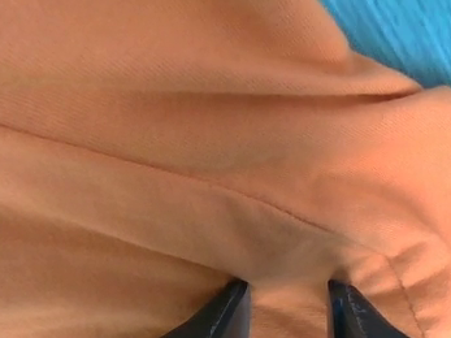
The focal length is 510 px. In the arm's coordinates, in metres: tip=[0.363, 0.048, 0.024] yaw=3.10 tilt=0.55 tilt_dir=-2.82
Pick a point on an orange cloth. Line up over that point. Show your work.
Orange cloth: pixel (138, 117)
Spot straight below the gripper: (283, 291)
Gap right in the picture ≈ -0.030 m
Gap up in the picture ≈ 0.060 m
Picture right, in the arm's axes = (cos(yaw), sin(yaw)) = (cos(3.10), sin(3.10)) = (-0.999, 0.042)
Picture up, in the arm's axes = (-sin(yaw), cos(yaw)) = (-0.042, -0.999)
Move = gap right × picture right + gap up × picture up = -0.030 × (-0.999, 0.042) + 0.060 × (-0.042, -0.999) = (0.027, -0.061) m
Target = tip + move = (0.363, 0.048) + (0.027, -0.061) = (0.390, -0.013) m
Length of the move = √(0.027² + (-0.061)²) = 0.067 m
Lined up to begin with (within 0.02 m)? 0.067 ≥ 0.02, so no
